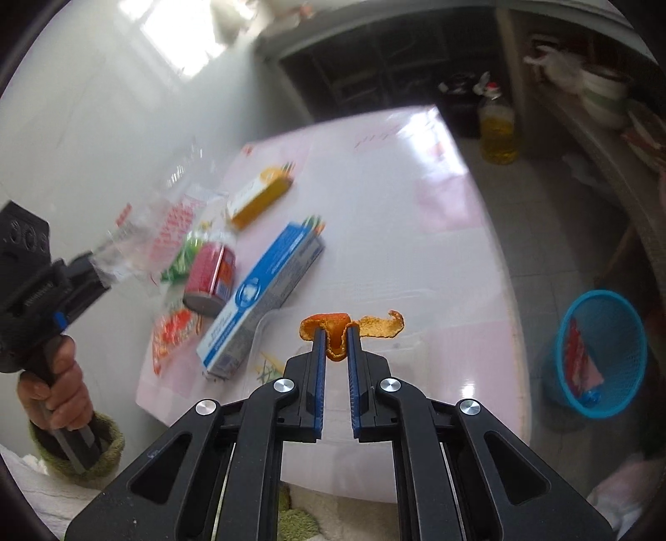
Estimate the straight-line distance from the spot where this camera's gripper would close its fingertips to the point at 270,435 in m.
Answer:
0.08

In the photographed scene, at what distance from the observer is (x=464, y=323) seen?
0.514 ft

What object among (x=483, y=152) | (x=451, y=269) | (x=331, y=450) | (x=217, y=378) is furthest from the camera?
(x=483, y=152)

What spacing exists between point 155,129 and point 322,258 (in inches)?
24.49

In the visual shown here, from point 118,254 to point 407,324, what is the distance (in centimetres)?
58.3

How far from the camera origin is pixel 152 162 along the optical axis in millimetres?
467

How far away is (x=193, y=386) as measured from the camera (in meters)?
0.23

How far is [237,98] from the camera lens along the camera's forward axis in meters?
0.72

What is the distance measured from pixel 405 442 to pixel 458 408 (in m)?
0.02

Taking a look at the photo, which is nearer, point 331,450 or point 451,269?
point 331,450

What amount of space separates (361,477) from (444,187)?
0.26m

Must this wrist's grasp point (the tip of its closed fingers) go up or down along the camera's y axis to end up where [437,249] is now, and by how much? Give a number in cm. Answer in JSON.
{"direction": "up", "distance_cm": 5.8}

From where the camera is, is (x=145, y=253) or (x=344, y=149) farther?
(x=145, y=253)

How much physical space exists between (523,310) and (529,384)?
194mm

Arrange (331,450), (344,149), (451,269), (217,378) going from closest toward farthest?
1. (331,450)
2. (451,269)
3. (217,378)
4. (344,149)

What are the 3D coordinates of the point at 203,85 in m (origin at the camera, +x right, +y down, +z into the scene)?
(-0.436, -0.611, 0.570)

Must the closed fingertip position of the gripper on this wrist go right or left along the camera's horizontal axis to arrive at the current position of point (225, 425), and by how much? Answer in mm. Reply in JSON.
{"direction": "left", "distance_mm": 35}

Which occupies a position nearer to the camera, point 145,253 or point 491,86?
point 145,253

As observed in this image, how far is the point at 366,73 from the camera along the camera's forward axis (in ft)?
3.60

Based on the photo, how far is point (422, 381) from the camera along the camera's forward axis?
0.483 feet

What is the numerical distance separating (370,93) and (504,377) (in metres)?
1.57

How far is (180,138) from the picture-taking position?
0.54 m

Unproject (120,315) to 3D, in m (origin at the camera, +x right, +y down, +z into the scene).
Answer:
(-0.474, 0.087, 0.403)

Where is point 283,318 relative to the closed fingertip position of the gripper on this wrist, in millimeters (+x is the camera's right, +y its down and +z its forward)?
(-51, 2, 97)

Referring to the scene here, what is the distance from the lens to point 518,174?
0.76 m

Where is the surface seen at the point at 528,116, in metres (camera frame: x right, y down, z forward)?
(0.691, -0.579, 0.599)

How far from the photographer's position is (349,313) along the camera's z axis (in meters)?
0.20
